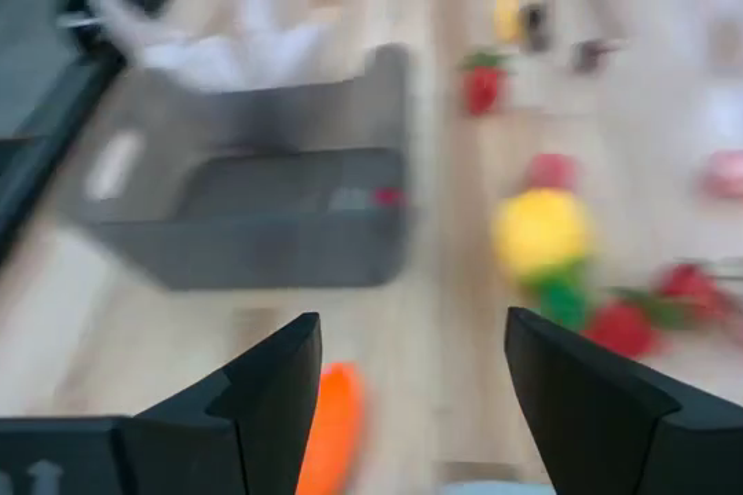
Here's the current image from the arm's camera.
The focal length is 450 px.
> where's the strawberry at pixel 619,330 from the tool tip, lateral vertical and depth
Answer in millimetres. A rough figure will do. Format: JSON Count right and up and forward as positive.
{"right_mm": 115, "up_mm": -57, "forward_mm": 99}
